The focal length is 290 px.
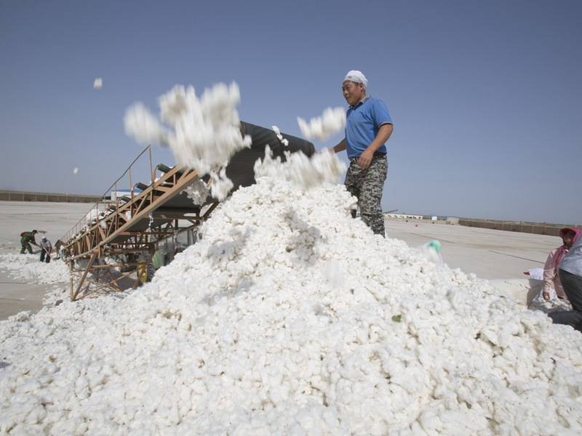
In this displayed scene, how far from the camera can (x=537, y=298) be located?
14.5 feet

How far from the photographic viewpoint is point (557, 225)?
23.0 metres

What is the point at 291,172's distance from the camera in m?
2.74

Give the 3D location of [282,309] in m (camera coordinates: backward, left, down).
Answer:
(-2.24, 0.06, 0.70)

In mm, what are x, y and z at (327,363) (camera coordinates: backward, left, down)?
(-1753, -223, 873)

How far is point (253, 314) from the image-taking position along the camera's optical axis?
7.31 ft

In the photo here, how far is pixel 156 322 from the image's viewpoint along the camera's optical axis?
7.91 ft

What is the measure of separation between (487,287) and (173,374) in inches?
97.8

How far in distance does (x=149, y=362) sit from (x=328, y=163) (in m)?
2.12

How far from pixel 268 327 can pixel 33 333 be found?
3654mm

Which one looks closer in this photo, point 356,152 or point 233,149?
point 233,149

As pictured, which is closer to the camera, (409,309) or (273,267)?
(409,309)

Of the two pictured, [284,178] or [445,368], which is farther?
[284,178]

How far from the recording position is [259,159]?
10.2ft

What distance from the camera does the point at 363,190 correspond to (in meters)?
3.12

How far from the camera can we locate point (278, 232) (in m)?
2.92

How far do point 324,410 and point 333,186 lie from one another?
91.9 inches

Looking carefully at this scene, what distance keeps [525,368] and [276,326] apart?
152 centimetres

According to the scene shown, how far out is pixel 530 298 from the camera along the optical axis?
14.6ft

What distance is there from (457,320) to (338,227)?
4.50 feet

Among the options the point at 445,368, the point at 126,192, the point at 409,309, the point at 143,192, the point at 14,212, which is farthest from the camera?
the point at 14,212

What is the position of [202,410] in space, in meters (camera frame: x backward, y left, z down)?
(-1.70, 0.51, 1.11)

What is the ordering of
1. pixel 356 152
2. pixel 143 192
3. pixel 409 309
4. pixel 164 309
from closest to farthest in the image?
pixel 409 309, pixel 164 309, pixel 356 152, pixel 143 192
